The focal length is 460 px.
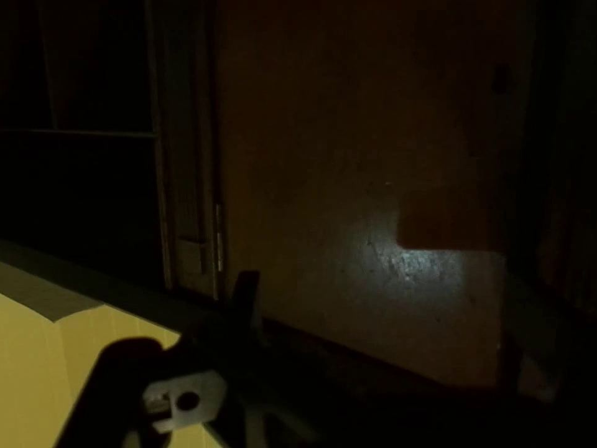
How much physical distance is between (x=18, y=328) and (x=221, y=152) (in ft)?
3.130

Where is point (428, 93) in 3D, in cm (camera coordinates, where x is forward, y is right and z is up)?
(15.9, 4.5, 4.5)

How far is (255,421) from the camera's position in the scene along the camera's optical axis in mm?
96

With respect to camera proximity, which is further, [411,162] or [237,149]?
[237,149]

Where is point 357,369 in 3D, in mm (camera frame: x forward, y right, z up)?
(203, 26, -65)

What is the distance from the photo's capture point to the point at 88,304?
12.57 inches

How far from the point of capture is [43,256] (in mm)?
394

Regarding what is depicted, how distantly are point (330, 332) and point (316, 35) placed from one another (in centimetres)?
13.0

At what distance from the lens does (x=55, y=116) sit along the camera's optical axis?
0.325 meters

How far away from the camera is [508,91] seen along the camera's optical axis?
14.3cm

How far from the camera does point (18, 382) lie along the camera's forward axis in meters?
0.988

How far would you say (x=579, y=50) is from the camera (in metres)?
0.132

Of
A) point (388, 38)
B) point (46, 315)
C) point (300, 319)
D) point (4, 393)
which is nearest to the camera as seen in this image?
point (388, 38)

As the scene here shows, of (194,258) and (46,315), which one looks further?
(46,315)

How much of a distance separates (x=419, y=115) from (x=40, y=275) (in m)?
0.336

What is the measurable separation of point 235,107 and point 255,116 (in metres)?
0.014

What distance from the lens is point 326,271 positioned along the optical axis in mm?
205

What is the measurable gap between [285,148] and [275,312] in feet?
0.276

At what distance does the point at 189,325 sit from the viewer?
0.262 meters

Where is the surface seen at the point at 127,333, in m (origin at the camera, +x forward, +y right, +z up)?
(0.886, -0.332, -0.212)

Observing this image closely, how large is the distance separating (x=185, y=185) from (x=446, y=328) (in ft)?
0.518

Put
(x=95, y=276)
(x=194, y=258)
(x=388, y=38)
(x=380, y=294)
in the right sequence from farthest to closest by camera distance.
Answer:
(x=95, y=276), (x=194, y=258), (x=380, y=294), (x=388, y=38)

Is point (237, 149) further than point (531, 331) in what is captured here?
Yes
